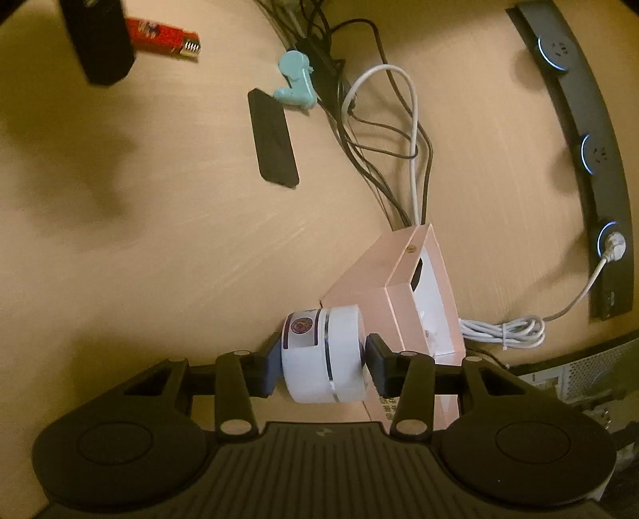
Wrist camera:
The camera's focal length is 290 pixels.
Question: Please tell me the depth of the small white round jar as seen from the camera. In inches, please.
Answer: 5.1 inches.

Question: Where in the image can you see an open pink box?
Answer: (380, 296)

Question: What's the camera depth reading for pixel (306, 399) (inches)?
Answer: 5.5 inches.

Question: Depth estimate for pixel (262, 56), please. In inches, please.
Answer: 9.2 inches.

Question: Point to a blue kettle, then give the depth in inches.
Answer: Not in view.

